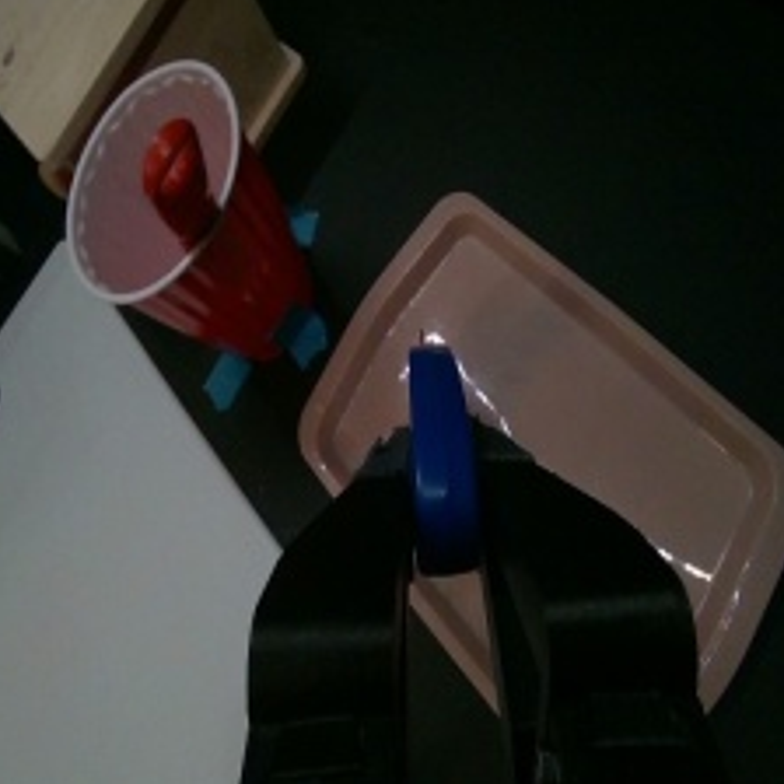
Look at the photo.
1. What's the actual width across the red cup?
3.9 inches.
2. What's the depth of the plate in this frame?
10.2 inches.
